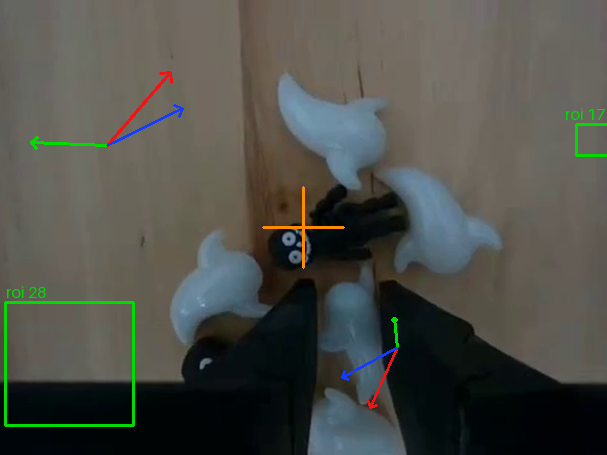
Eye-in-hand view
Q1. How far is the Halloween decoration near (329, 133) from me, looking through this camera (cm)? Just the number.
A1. 9.6

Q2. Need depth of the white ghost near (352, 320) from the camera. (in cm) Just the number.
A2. 10.4

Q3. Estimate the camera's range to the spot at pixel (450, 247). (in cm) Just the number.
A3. 10.1

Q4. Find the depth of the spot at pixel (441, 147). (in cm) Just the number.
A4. 10.1

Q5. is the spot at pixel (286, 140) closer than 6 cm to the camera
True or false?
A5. False.

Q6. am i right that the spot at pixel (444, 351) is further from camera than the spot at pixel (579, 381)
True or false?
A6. False.

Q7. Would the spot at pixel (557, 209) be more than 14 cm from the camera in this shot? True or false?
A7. False.

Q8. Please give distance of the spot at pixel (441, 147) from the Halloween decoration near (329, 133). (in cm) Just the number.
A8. 2.9

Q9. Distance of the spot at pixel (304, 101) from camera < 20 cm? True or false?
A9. True.

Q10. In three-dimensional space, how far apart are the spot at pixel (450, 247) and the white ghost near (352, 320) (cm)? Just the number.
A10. 3.1

